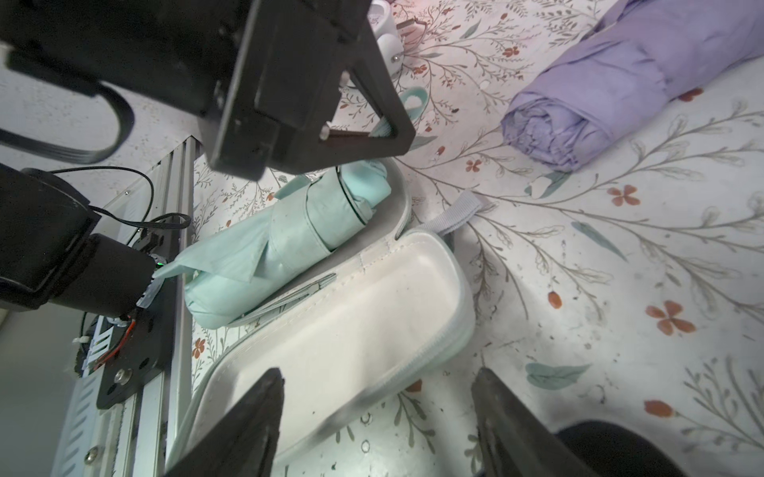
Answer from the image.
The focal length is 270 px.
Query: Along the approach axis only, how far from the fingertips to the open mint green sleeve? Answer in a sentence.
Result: Along the gripper's pointing direction, the open mint green sleeve lies ahead of the fingertips by 6 centimetres.
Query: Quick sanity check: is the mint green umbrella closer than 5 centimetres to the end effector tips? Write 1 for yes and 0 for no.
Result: 0
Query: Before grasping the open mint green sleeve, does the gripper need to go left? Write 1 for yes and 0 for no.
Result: 1
